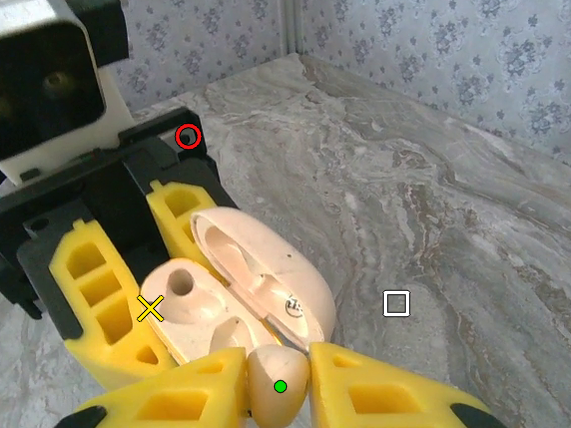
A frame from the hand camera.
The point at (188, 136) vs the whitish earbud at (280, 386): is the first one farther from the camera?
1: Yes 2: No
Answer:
1: Yes
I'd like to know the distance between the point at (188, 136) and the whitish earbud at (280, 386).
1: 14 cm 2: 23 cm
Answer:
1: 14 cm
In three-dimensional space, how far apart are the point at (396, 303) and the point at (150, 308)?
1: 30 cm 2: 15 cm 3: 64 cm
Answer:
1: 30 cm
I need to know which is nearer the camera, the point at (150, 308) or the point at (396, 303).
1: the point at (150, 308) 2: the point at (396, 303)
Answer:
1: the point at (150, 308)
